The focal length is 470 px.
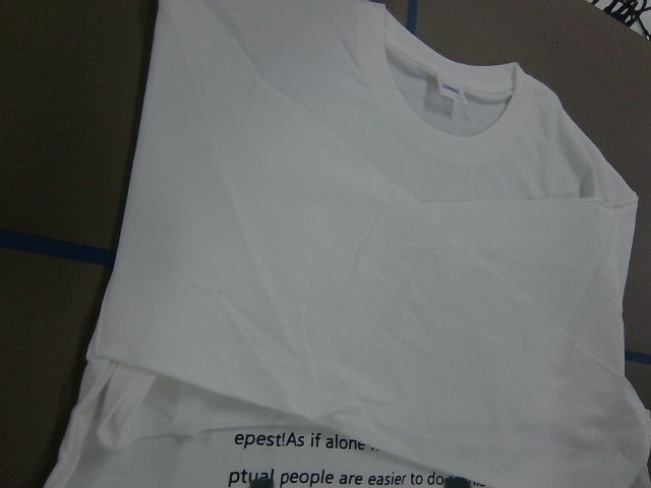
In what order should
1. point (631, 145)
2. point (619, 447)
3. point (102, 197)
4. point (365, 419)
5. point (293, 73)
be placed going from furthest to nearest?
point (631, 145), point (619, 447), point (293, 73), point (365, 419), point (102, 197)

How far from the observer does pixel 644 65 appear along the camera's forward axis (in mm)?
581

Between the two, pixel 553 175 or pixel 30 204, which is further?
pixel 553 175

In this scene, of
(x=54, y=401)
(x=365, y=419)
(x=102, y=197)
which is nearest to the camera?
(x=54, y=401)

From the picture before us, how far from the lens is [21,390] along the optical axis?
25.0 cm

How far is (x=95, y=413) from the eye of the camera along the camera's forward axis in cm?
26.1

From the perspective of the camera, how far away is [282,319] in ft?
1.043

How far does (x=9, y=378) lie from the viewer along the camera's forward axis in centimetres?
24.8

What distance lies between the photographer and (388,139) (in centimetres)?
38.5

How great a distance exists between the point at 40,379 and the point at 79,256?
7.0cm

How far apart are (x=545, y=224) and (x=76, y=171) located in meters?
0.393

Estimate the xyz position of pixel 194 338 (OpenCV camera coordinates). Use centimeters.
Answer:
(-8.1, 5.6, 29.1)

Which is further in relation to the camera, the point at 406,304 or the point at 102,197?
the point at 406,304

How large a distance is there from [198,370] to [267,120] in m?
0.178

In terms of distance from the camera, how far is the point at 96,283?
27.4 centimetres

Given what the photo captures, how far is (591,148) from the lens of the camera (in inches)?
19.60

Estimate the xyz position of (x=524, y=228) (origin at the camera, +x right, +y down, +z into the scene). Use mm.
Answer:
(182, -17, 433)

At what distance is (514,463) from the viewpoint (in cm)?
38.1

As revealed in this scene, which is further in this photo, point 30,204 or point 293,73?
point 293,73

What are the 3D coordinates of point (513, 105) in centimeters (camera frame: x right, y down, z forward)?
(18.1, -13.7, 45.9)

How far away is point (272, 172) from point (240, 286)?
84mm

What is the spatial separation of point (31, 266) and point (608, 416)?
47.6cm

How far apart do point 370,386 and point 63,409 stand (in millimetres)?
192
